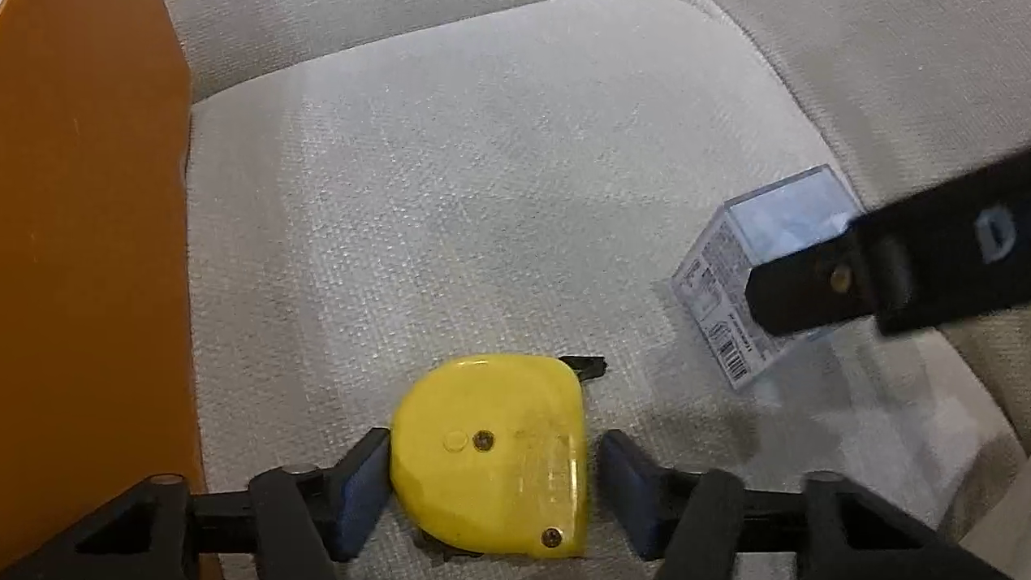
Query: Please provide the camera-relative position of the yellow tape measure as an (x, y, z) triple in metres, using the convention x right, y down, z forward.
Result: (-0.003, 0.034, 0.130)
